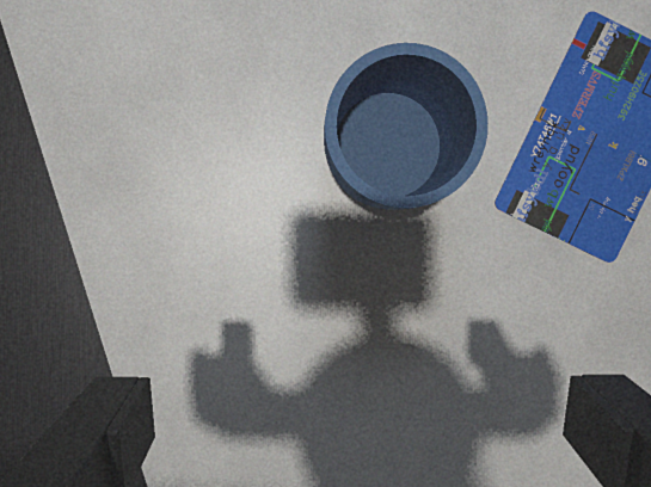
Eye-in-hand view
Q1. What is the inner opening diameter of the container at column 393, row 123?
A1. 4.4cm.

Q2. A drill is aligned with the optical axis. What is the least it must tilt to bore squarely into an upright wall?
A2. 88 deg.

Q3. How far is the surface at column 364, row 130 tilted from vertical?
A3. 90 deg.

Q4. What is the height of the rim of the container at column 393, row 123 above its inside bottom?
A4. 3.9cm.

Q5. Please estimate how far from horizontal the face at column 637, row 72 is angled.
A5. 0 deg.

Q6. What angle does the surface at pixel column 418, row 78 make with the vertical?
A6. 2 deg.

